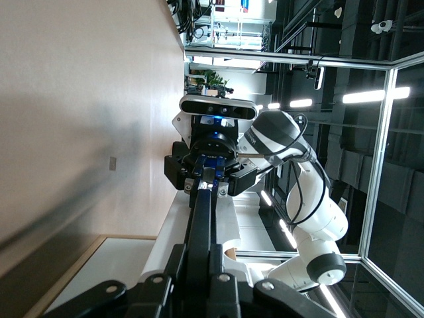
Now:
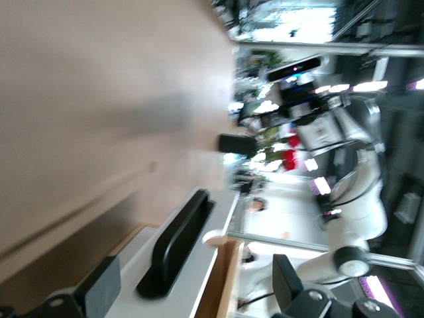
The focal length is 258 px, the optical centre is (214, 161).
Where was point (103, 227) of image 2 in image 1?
[55, 237]
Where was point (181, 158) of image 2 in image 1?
[140, 160]
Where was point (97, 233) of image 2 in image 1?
[47, 246]
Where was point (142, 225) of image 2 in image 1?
[104, 237]
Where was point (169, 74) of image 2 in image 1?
[128, 58]
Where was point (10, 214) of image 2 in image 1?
out of view
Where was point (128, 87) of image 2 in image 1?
[85, 54]
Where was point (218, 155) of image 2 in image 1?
hidden
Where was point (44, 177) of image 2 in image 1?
out of view
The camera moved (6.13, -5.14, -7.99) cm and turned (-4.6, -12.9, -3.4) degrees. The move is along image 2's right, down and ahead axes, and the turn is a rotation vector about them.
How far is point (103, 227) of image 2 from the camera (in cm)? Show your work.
Match in image 1: (55, 237)
Lens distortion: small
With the camera's turn undone = (55, 237) rotated by (4.6, 12.9, 3.4) degrees = (125, 202)
Shift in y = 202 - 227 = -25 px
Pixels from centre = 202 - 161 = 41 px
Depth = (focal length * move down - pixels from centre * move ahead) / shift = (258 * (-5.14) - 41 * (-7.99)) / (-25) = (-1326.12 - (-327.59)) / (-25) = -998.53 / (-25) = 39.9 cm
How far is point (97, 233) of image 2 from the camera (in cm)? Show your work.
Match in image 1: (47, 246)
Lens distortion: small
With the camera's turn undone = (47, 246) rotated by (4.6, 12.9, 3.4) degrees = (119, 209)
Shift in y = 209 - 233 = -24 px
Pixels from centre = 209 - 161 = 48 px
Depth = (focal length * move down - pixels from centre * move ahead) / shift = (258 * (-5.14) - 48 * (-7.99)) / (-24) = (-1326.12 - (-383.52)) / (-24) = -942.6 / (-24) = 39.3 cm
